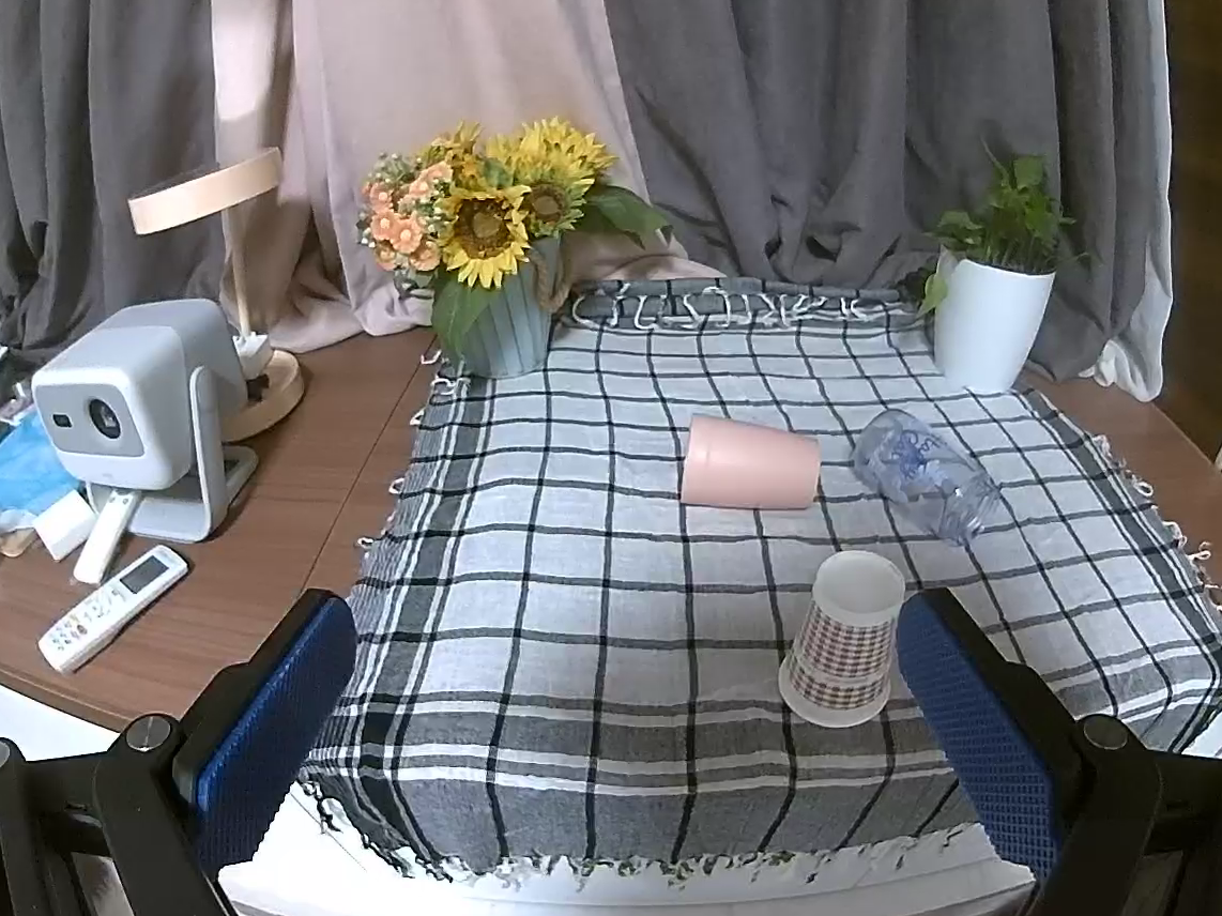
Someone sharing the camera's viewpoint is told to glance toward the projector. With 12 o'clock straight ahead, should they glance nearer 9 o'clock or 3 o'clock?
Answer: 9 o'clock
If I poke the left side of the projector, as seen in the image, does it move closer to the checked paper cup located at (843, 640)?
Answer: Yes
